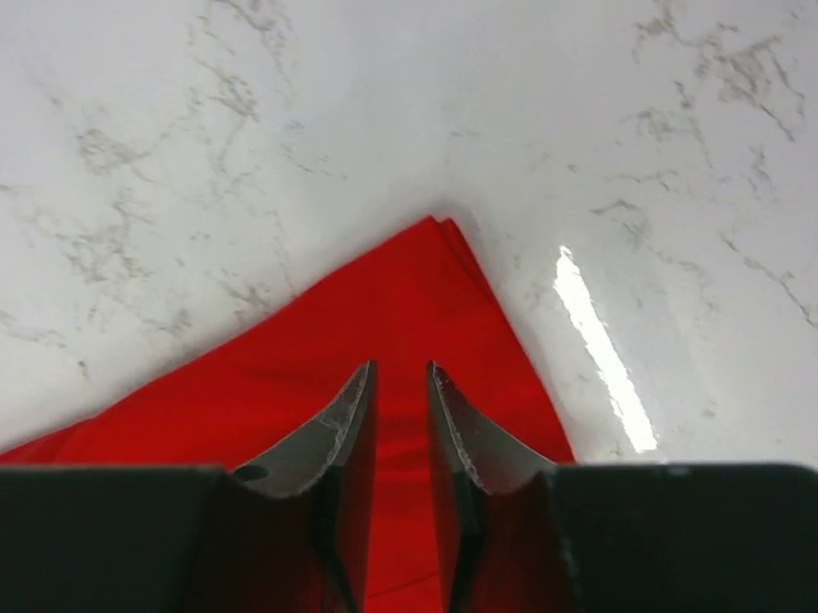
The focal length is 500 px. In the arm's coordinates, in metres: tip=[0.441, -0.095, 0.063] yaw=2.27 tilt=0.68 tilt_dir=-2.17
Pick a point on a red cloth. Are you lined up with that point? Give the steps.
Red cloth: pixel (413, 303)
Where the gripper would land if lowered straight down: (426, 336)
Offset right in the image ≈ -0.005 m
Offset up in the image ≈ 0.012 m
Image right, in the arm's axes = (cos(yaw), sin(yaw)) = (cos(2.27), sin(2.27)) = (-0.644, 0.765)
Image up, in the arm's axes = (-sin(yaw), cos(yaw)) = (-0.765, -0.644)
Move = offset right × image right + offset up × image up = -0.005 × (-0.644, 0.765) + 0.012 × (-0.765, -0.644) = (-0.006, -0.012) m
Target = tip + move = (0.441, -0.095) + (-0.006, -0.012) = (0.435, -0.107) m
Distance to move = √((-0.006)² + (-0.012)²) = 0.013 m
Lined up (within 0.02 m)? 0.013 < 0.02, so yes
